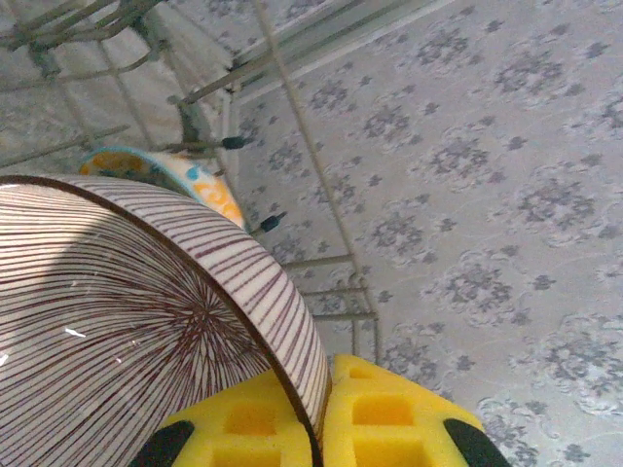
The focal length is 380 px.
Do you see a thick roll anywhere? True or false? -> False
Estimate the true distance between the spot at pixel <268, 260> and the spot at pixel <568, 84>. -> Around 0.326 metres
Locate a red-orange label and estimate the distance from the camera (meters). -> There isn't a red-orange label in this view.
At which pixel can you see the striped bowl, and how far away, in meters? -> <127, 321>, 0.128 metres
